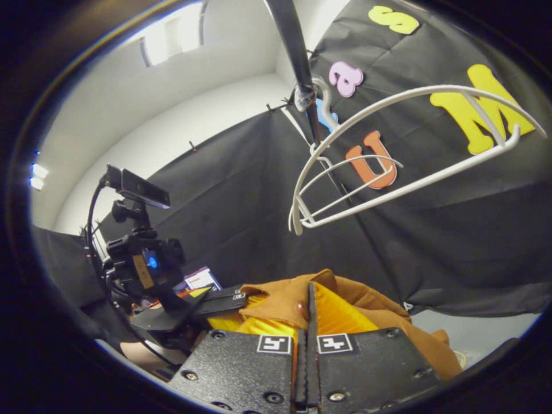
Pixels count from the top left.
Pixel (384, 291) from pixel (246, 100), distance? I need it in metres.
About 2.50m apart.
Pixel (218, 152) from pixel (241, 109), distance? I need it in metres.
About 1.03m apart.
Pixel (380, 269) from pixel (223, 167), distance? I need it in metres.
About 1.31m apart.
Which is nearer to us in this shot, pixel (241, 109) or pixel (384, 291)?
Going with pixel (384, 291).
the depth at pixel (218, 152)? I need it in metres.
Maybe 1.24m.
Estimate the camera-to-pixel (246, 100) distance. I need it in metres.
I'd say 1.84m.
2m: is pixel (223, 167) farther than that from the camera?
no
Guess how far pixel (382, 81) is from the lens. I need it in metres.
0.50m.
